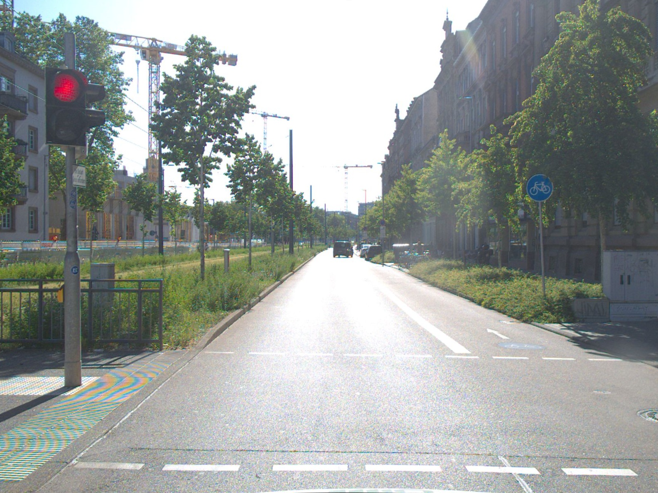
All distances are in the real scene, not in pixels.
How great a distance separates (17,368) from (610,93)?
1349 cm

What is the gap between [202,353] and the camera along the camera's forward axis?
928 cm

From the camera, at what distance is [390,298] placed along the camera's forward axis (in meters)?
19.8

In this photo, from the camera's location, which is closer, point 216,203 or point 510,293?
point 510,293

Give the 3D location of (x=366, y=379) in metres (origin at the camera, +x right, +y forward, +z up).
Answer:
(0.42, 7.55, -1.44)

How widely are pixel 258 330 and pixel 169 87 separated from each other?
6.93 m

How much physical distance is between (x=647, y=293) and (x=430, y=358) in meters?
7.45

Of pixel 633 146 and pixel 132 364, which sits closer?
pixel 132 364

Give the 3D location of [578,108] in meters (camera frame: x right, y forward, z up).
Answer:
(5.64, 14.85, 2.97)

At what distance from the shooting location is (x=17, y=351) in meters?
9.36

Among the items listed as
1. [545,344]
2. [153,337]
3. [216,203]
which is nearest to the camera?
[153,337]

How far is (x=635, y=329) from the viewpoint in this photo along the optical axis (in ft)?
39.8

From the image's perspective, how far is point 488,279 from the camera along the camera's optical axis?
857 inches

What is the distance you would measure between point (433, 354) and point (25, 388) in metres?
5.28

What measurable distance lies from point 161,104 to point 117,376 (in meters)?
9.32

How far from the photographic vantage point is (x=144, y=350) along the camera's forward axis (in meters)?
9.52

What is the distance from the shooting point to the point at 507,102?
41.2m

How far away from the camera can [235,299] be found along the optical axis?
48.5 feet

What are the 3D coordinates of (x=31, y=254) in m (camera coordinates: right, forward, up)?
(-13.61, 30.72, -0.35)

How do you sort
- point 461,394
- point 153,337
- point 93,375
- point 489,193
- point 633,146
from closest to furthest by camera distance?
point 461,394 → point 93,375 → point 153,337 → point 633,146 → point 489,193

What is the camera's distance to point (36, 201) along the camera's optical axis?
5585cm

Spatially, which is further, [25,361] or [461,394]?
[25,361]

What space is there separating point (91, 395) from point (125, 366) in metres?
1.55
